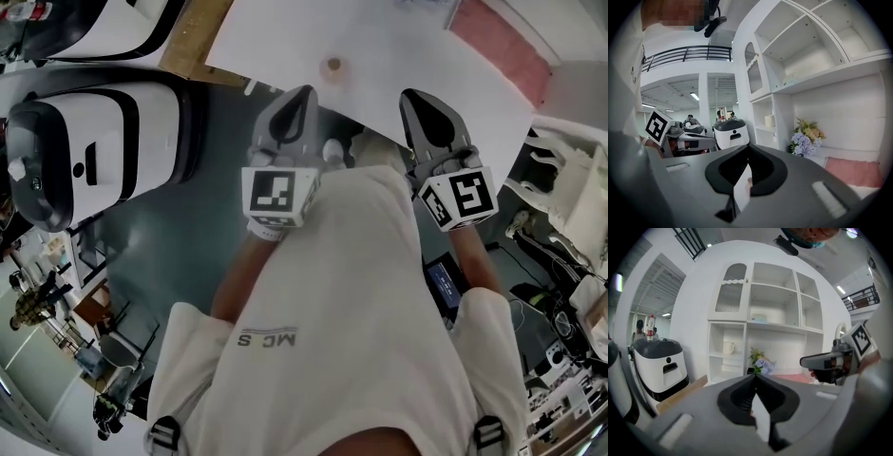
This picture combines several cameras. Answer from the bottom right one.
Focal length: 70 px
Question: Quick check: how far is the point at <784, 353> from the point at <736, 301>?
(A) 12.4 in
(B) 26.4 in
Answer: (B)

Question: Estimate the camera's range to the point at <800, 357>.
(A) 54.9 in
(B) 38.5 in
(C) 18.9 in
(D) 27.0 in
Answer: (D)

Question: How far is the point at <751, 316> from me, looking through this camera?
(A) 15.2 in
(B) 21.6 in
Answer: (B)

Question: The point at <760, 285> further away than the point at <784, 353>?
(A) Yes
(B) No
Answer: (B)

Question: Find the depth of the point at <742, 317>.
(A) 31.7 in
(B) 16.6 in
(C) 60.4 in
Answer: (B)

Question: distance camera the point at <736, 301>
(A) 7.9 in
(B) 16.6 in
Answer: (B)

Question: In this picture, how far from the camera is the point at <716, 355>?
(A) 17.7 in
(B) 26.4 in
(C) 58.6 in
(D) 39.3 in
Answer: (A)

